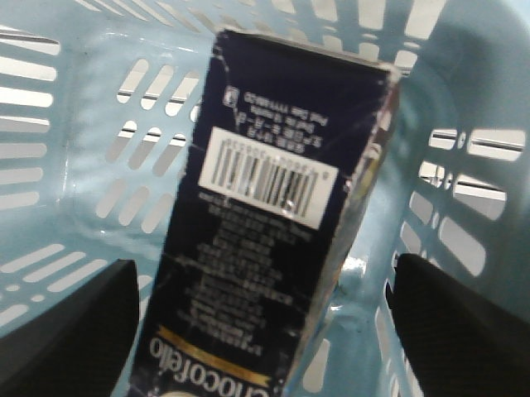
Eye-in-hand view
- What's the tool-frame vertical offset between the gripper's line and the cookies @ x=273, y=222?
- Up by 2.7 centimeters
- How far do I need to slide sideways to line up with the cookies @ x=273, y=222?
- Right by 0.2 centimeters
